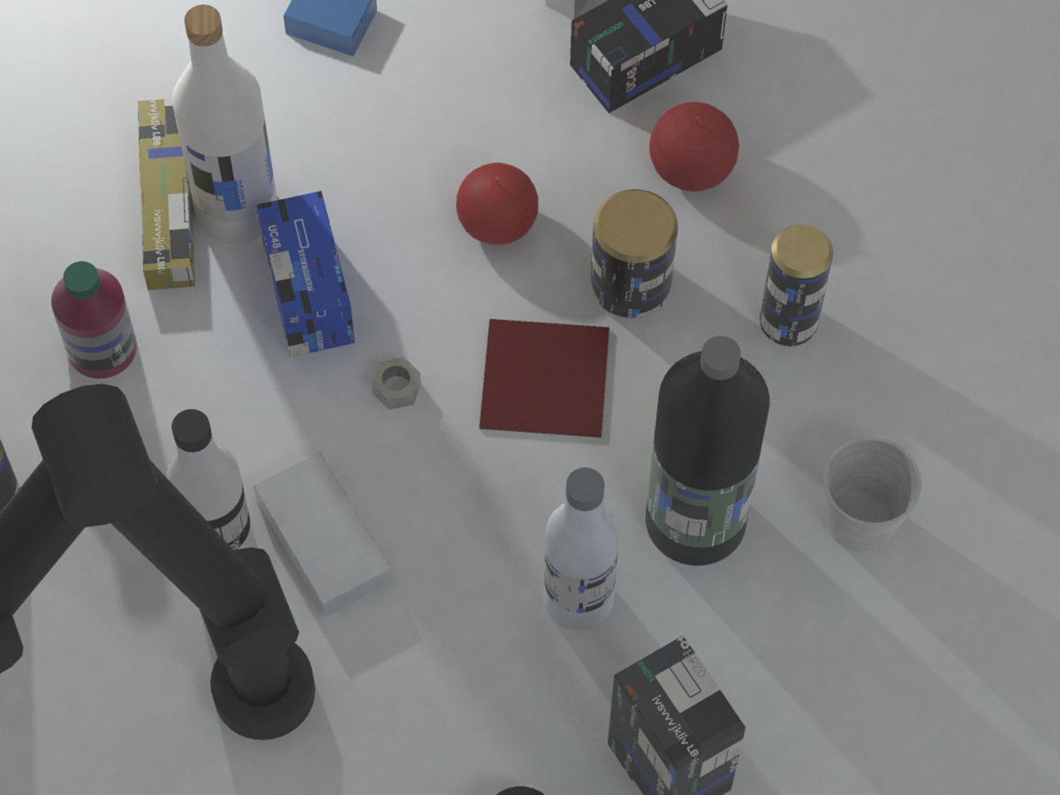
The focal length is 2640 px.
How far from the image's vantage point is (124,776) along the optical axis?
7.175ft

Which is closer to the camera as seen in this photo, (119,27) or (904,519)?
(904,519)

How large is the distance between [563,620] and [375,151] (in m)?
0.504

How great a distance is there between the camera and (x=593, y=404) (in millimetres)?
2338

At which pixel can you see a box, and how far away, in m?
(306, 274), 2.317 m

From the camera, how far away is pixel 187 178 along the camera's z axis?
2.409m

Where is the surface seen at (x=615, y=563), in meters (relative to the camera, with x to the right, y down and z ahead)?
(0.070, 0.135, 2.162)

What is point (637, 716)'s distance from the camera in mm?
2056

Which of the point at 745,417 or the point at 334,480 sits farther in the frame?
the point at 334,480

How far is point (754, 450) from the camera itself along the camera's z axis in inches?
82.94

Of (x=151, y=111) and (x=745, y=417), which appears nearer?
(x=745, y=417)

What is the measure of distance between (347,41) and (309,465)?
443 mm

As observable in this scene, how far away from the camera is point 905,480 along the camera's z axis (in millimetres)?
2247

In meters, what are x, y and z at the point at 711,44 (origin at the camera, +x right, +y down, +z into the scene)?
(0.171, -0.333, 2.492)

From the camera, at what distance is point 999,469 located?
2.317m

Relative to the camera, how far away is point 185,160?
232.3 cm

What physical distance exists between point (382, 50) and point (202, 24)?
0.373 m

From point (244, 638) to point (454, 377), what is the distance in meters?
0.427
